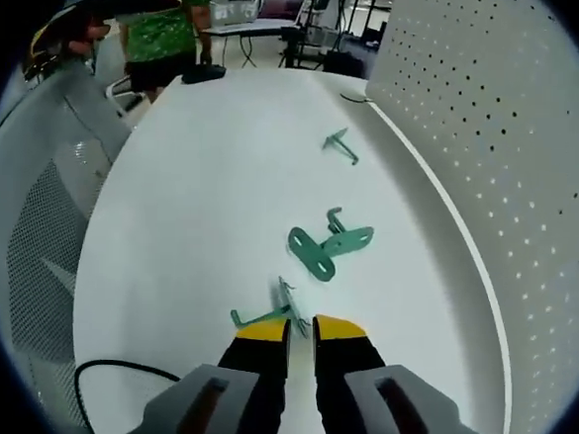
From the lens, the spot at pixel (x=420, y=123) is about 24.1 cm away.
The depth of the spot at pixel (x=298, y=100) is 31.9 cm.
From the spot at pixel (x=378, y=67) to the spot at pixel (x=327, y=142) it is 24.7 cm.
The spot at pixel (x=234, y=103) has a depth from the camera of 29.0 cm.
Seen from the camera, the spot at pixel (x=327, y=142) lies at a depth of 23.4 cm.
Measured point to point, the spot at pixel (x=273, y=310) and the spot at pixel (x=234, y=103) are 30.2 cm apart.
